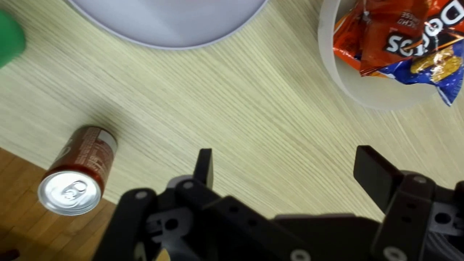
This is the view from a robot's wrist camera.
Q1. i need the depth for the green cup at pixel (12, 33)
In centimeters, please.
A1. Maybe 25.7 cm.

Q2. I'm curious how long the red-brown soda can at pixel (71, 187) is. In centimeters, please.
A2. Probably 11.0 cm.

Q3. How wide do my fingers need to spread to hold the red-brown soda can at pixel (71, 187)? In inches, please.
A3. The red-brown soda can at pixel (71, 187): about 2.3 in.

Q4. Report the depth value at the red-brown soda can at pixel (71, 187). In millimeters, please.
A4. Depth: 259 mm.

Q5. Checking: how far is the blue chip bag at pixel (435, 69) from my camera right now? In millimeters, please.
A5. Roughly 292 mm from the viewpoint.

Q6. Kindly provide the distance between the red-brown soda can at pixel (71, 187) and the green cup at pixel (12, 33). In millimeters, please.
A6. Roughly 160 mm.

